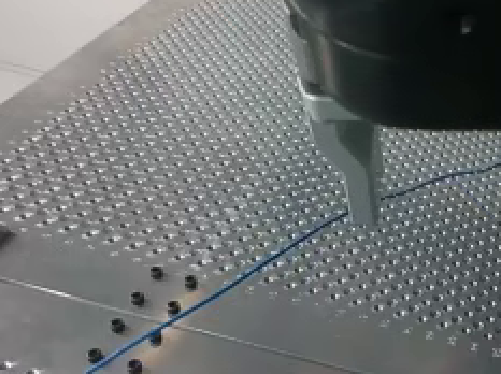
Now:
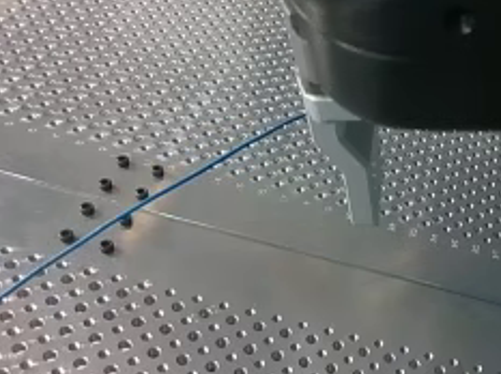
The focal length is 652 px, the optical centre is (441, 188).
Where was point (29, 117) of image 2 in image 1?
[66, 228]
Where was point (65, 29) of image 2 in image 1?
[107, 136]
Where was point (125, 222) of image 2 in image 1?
[155, 339]
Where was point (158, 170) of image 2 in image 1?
[191, 281]
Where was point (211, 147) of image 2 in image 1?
[246, 253]
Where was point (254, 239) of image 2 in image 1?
[286, 354]
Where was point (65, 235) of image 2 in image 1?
[93, 355]
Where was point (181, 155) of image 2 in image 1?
[215, 264]
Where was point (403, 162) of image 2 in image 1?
[441, 263]
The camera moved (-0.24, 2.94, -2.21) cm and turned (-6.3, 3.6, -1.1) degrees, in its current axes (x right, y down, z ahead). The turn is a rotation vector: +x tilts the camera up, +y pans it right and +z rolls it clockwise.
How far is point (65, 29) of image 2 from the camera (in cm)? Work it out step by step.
In image 1: (107, 136)
Lens distortion: small
With the camera's turn undone = (107, 136) rotated by (6.3, -3.6, 1.1) degrees = (49, 53)
Disparity in y = 53 − 29 = 24 px
Pixels from centre = 53 − 188 = -135 px
Depth = (focal length × move down − pixels from centre × move ahead) ÷ disparity = (652 × 2.94 − (-135) × (-2.21)) ÷ 24 = (1916.88 − 298.35) ÷ 24 = 1618.53 ÷ 24 = 67.4 cm
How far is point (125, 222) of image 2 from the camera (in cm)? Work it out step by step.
In image 1: (155, 339)
Lens distortion: small
With the camera's turn undone = (155, 339) rotated by (6.3, -3.6, 1.1) degrees = (108, 262)
Disparity in y = 262 − 222 = 40 px
Pixels from centre = 262 − 188 = 74 px
Depth = (focal length × move down − pixels from centre × move ahead) ÷ disparity = (652 × 2.94 − 74 × (-2.21)) ÷ 40 = (1916.88 − (-163.54)) ÷ 40 = 2080.42 ÷ 40 = 52.0 cm
